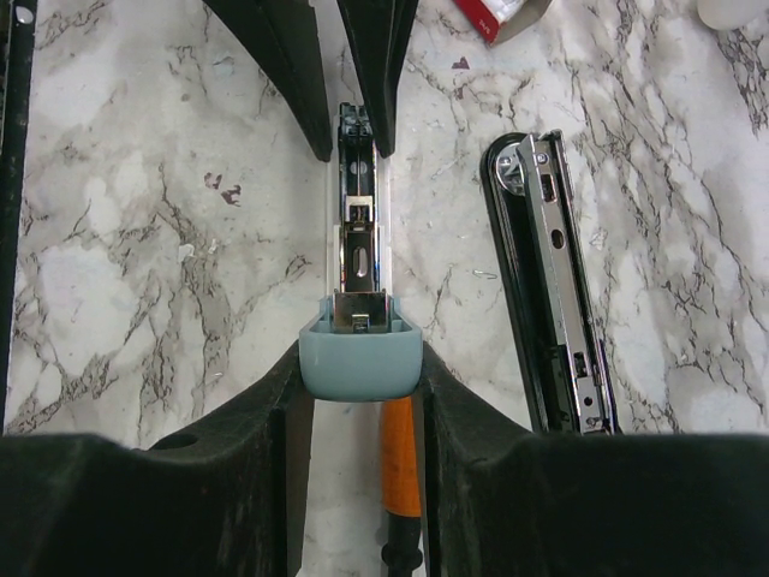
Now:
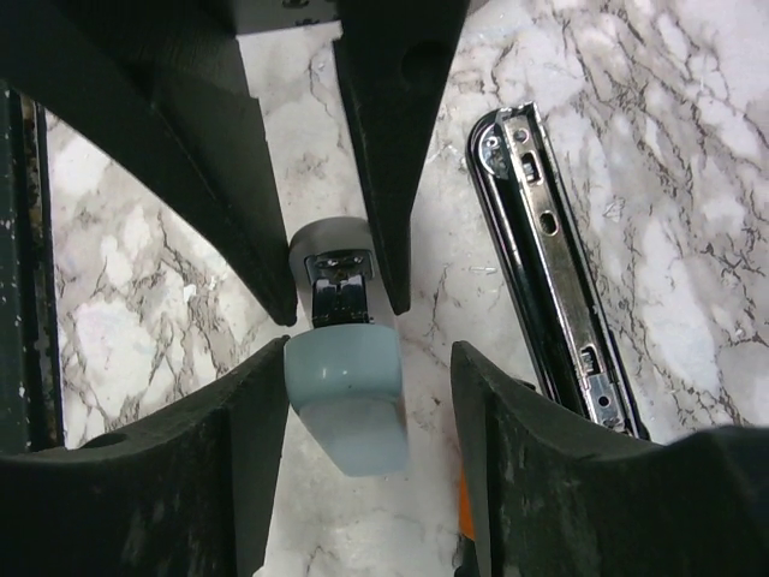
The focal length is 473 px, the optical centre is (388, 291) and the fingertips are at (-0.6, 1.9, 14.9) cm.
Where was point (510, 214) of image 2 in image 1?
[515, 227]
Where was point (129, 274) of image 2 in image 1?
[116, 223]
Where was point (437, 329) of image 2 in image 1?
[438, 324]
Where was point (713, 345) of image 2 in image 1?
[663, 365]
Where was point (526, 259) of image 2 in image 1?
[527, 269]
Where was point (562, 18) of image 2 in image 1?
[572, 68]
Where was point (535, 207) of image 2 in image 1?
[547, 222]
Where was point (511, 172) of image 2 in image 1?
[526, 189]
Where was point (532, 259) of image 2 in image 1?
[537, 269]
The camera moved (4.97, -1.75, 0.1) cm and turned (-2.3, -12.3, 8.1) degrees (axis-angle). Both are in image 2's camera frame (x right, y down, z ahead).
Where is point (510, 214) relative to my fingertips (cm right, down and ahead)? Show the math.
Same point in image 1: (515, 227)
Lens distortion: small
Corrected for the turn = (515, 227) rotated by (2.3, 12.3, -8.1) degrees = (620, 175)
Shift in x = 620 - 510 = 110 px
Pixels from centre = 620 - 388 = 232 px
Depth = (focal length * move right - pixels from centre * move ahead) / shift = (473 * 4.97 - 232 * 0.1) / 110 = (2350.81 - 23.2) / 110 = 2327.61 / 110 = 21.2 cm
Right of the camera = (x - centre x) * depth / focal length = (510 - 388) * 21.2 / 473 = 5.5 cm
Down from the camera = (y - centre y) * depth / focal length = (214 - 291) * 21.2 / 473 = -3.5 cm
From the fingertips = (right, down, depth) - fingertips = (5.5, -3.5, 21.2) - (-0.6, 1.9, 14.9) = (6.1, -5.4, 6.3) cm
Is that point where the fingertips would close? no
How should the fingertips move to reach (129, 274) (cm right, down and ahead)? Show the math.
Same point in image 1: (116, 223)
Lens distortion: small
Corrected for the turn = (116, 223) rotated by (2.3, 12.3, -8.1) degrees = (229, 240)
Shift in x = 229 - 129 = 100 px
Pixels from centre = 229 - 388 = -159 px
Depth = (focal length * move right - pixels from centre * move ahead) / shift = (473 * 4.97 - (-159) * 0.1) / 100 = (2350.81 - (-15.9)) / 100 = 2366.71 / 100 = 23.7 cm
Right of the camera = (x - centre x) * depth / focal length = (129 - 388) * 23.7 / 473 = -13.0 cm
Down from the camera = (y - centre y) * depth / focal length = (274 - 291) * 23.7 / 473 = -0.9 cm
From the fingertips = (right, down, depth) - fingertips = (-13.0, -0.9, 23.7) - (-0.6, 1.9, 14.9) = (-12.4, -2.8, 8.8) cm
Is that point where the fingertips would close? no
